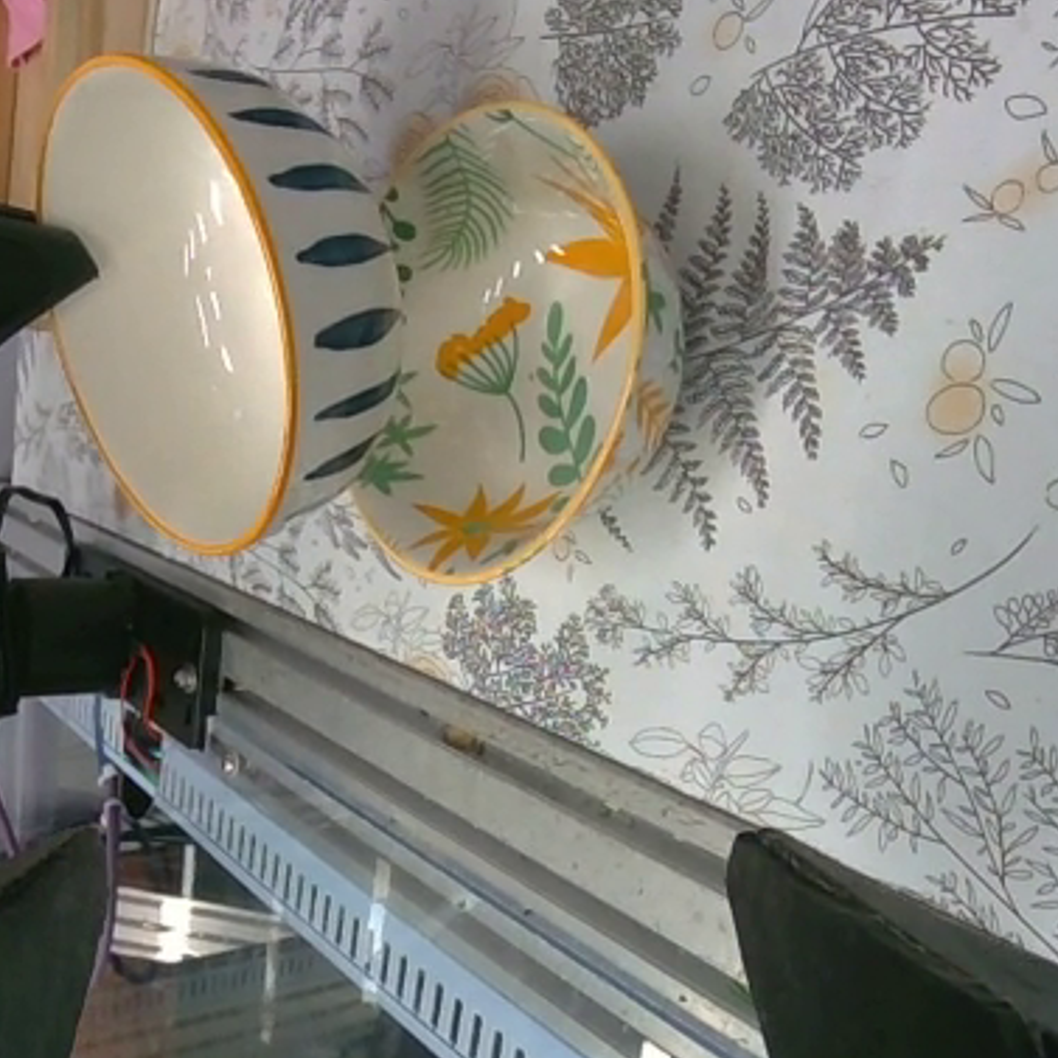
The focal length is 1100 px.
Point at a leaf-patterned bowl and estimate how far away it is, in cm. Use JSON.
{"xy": [540, 329], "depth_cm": 32.7}
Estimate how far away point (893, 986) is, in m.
0.097
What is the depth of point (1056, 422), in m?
0.220
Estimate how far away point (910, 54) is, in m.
0.242
